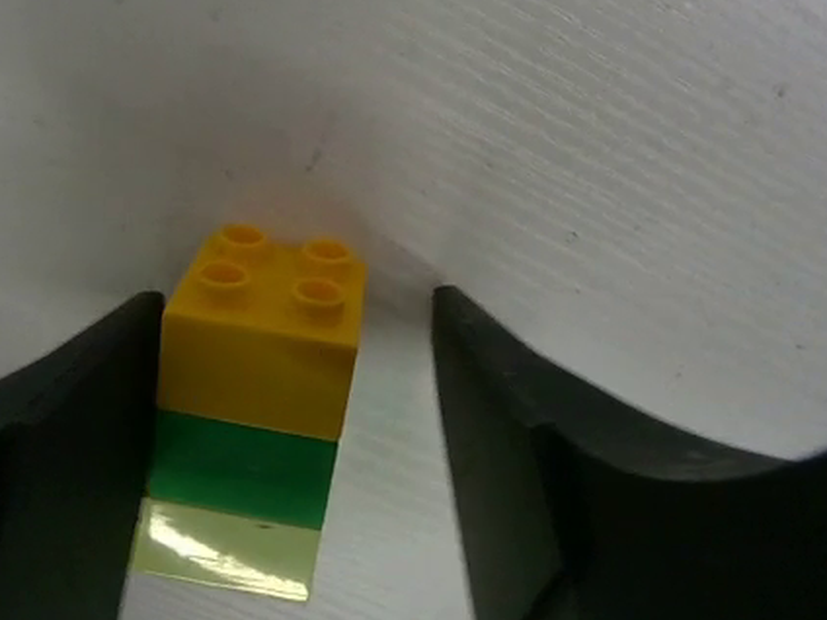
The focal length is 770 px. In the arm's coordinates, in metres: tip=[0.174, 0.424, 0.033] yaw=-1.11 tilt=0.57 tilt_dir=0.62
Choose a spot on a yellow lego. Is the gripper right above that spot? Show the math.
Yellow lego: at (264, 312)
Going straight down, the gripper lands at: (298, 305)
Offset right in the image: about -0.002 m
Offset up in the image: about 0.009 m
Image right, in the arm's axes = (cos(yaw), sin(yaw)) = (cos(-1.11), sin(-1.11)) = (0.445, -0.896)
Image up, in the arm's axes = (-sin(yaw), cos(yaw)) = (0.896, 0.445)
Move = offset right * image right + offset up * image up = -0.002 * (0.445, -0.896) + 0.009 * (0.896, 0.445) = (0.007, 0.006) m
Target = tip + move = (0.174, 0.424) + (0.007, 0.006) = (0.181, 0.430) m
Distance to move = sqrt(0.007^2 + 0.006^2) = 0.009 m
Lined up (within 0.02 m)? 0.009 < 0.02, so yes
